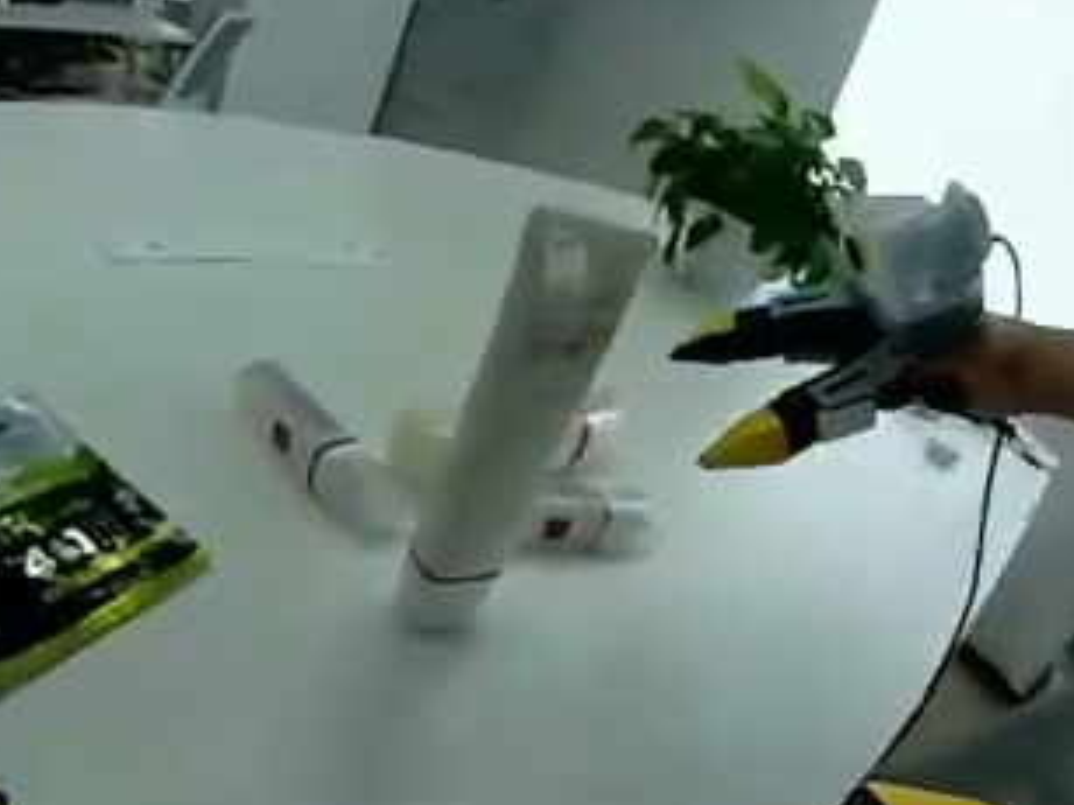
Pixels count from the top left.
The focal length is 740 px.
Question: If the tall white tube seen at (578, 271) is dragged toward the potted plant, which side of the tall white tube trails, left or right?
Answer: Left.

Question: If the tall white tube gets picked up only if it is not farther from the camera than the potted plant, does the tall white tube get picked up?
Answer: Yes.

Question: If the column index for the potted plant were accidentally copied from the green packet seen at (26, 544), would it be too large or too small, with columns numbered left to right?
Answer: Too small.

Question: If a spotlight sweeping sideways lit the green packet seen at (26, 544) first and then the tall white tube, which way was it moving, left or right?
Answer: Right.

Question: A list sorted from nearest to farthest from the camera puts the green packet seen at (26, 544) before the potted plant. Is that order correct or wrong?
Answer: Correct.

